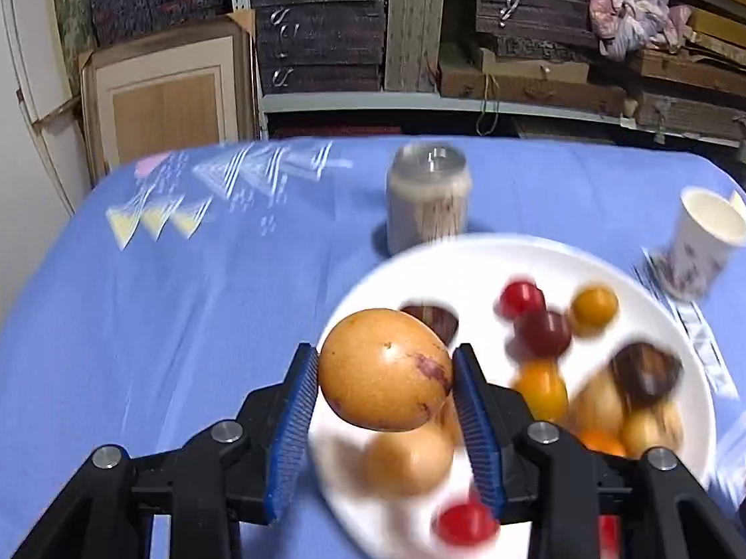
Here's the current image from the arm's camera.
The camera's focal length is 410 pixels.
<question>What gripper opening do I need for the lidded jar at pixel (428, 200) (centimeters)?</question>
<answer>Roughly 6.1 cm.</answer>
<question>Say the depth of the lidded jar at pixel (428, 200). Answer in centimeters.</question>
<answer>Roughly 28.6 cm.</answer>
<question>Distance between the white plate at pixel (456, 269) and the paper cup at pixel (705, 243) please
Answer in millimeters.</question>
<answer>Roughly 210 mm.</answer>
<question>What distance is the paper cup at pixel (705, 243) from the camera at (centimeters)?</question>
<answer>Roughly 25.2 cm.</answer>
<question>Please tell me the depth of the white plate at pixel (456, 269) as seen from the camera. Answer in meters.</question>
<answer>Roughly 0.300 m.</answer>
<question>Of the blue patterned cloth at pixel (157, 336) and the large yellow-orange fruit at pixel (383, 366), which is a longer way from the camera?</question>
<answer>The blue patterned cloth.</answer>
